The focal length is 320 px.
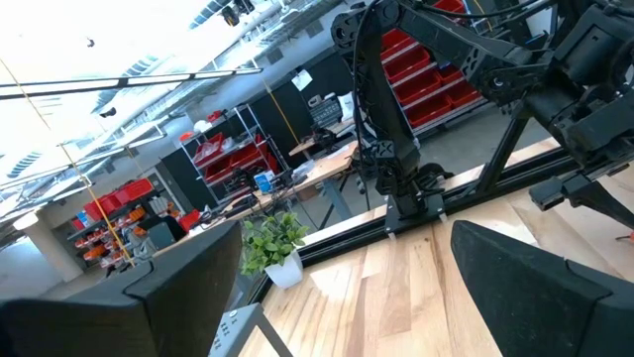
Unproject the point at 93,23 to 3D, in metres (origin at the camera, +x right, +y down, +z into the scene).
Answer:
(-2.262, -1.584, 3.174)

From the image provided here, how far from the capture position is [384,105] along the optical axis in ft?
1.886

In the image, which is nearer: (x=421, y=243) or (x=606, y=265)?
(x=606, y=265)

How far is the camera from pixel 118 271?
3.022 metres

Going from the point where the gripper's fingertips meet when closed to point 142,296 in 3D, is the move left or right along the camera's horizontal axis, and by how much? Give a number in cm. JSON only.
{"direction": "left", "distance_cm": 4.3}

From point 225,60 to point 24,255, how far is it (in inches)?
144.83

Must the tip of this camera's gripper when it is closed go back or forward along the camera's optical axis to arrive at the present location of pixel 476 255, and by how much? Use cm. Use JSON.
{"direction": "back", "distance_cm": 1.7}

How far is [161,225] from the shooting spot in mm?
2606

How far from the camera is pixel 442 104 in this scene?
165.05 inches

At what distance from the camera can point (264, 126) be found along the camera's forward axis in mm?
4892

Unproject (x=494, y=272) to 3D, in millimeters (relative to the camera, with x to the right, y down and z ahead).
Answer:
(47, 24, 85)

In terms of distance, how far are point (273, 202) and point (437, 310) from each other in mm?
1818

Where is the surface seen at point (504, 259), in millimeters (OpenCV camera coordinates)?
(47, 20, 81)

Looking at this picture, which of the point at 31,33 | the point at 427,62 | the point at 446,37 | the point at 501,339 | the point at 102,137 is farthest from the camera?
the point at 102,137

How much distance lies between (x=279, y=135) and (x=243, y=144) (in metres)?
0.576

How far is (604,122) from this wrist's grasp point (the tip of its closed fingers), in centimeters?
34.2

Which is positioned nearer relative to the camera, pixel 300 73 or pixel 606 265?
pixel 606 265

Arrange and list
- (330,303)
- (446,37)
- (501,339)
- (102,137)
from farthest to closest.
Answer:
(102,137) → (330,303) → (446,37) → (501,339)

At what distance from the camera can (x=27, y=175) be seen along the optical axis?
4.174m

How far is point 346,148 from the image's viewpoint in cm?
249.9

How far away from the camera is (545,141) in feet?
2.269

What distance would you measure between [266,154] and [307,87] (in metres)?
1.171

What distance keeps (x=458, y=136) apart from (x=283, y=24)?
289.2cm

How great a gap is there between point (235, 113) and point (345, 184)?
2.144 meters

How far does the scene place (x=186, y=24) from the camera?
4.030 m

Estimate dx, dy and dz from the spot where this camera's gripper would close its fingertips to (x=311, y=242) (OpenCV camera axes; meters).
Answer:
(-0.031, 0.139, 0.726)

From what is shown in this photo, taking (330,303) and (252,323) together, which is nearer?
(252,323)
